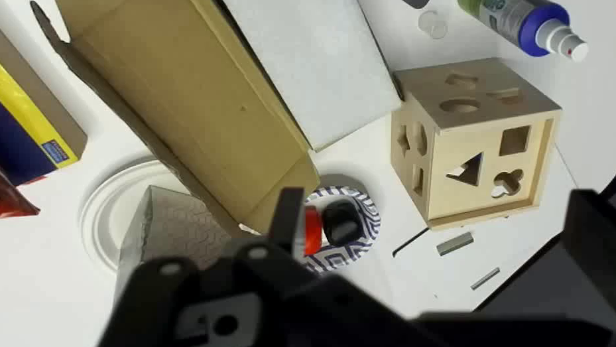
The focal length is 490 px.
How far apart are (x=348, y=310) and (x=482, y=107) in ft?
1.508

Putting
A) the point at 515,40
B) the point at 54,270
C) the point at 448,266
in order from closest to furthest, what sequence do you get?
1. the point at 515,40
2. the point at 54,270
3. the point at 448,266

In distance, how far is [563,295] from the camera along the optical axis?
5.465ft

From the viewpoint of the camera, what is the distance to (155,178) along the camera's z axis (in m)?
0.593

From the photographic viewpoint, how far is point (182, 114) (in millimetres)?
478

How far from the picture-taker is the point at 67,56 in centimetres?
38.2

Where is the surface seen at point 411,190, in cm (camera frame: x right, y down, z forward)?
(12.6, 2.0, 58.4)

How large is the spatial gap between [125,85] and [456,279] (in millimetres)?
647

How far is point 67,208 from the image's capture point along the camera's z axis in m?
0.602

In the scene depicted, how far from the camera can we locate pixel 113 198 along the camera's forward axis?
595 millimetres

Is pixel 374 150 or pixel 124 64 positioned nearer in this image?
pixel 124 64

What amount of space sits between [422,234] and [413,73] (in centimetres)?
29.1

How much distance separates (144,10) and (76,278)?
0.394 m

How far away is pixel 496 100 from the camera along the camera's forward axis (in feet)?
1.684

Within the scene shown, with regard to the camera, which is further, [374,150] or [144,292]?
[374,150]

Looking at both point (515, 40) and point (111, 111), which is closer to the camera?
point (515, 40)

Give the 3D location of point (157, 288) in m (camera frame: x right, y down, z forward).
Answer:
(-0.031, 0.024, 0.104)

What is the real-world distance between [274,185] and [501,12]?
30.0 centimetres

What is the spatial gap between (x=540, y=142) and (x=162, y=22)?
0.404 metres

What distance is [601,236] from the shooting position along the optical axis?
0.133 meters

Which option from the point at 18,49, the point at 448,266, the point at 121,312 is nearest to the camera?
the point at 121,312

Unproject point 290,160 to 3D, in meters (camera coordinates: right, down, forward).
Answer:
(-0.020, -0.015, 0.550)

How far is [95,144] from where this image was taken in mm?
563
